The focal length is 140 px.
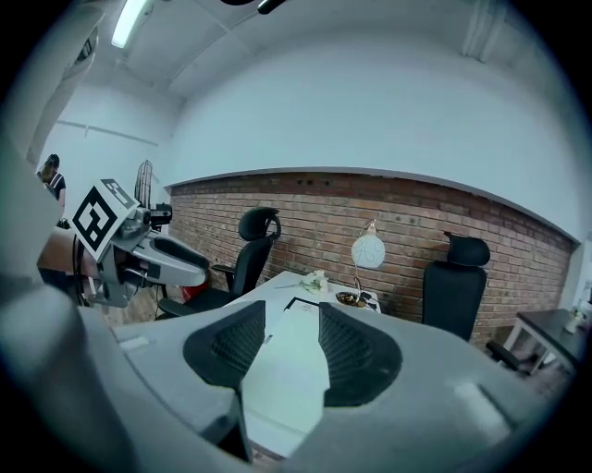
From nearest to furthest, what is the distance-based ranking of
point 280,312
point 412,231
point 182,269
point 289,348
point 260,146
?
point 182,269 → point 289,348 → point 280,312 → point 412,231 → point 260,146

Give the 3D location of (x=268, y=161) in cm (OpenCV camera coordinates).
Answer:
(-16.1, -46.8, 84.4)

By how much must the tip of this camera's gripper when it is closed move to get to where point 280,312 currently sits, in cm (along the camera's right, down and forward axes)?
(-4.2, 25.3, 38.2)

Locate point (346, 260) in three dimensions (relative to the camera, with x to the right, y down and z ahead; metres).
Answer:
(0.317, 0.164, 0.797)

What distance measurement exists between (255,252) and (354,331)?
1.752 ft

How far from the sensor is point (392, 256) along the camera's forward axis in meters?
0.685

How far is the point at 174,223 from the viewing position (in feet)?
5.841

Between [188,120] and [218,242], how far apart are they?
6.213 ft

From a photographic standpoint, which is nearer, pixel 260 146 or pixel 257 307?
pixel 257 307

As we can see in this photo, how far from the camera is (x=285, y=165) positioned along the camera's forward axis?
2.614 feet

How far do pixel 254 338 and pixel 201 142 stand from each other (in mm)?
1817

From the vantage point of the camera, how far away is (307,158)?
2.416 feet

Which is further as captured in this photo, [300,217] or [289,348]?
[300,217]

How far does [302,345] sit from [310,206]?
2.437 feet

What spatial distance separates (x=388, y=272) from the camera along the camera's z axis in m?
0.695

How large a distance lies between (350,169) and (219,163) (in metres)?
1.048

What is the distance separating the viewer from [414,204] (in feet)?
2.037

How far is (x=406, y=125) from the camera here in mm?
494

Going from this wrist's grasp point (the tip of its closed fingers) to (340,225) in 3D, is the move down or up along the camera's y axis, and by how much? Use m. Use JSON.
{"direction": "up", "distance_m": 0.094}

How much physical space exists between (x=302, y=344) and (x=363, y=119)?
1014 mm

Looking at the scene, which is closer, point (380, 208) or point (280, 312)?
point (280, 312)

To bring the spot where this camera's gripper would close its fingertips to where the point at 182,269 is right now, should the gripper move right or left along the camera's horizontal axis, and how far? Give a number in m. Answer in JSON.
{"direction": "left", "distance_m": 0.129}

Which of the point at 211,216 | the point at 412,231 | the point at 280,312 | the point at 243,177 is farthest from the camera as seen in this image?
the point at 211,216

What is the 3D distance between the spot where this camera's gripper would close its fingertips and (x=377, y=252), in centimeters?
45.9

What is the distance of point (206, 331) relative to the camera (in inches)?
2.12

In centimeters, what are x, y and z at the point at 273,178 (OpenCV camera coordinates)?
(-14.9, -40.0, 98.6)

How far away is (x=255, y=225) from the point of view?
0.640m
